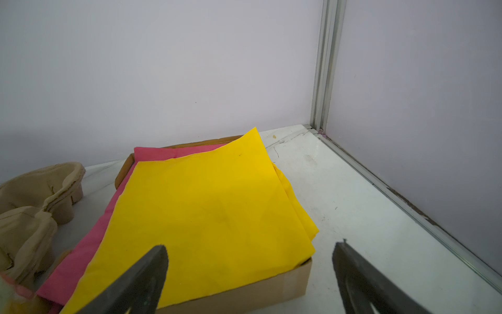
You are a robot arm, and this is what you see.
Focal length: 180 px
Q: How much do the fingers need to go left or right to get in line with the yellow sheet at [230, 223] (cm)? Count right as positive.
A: -1.6
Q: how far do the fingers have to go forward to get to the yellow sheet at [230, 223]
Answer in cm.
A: 6.8
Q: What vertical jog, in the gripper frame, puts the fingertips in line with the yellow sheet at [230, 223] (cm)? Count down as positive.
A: 5.4
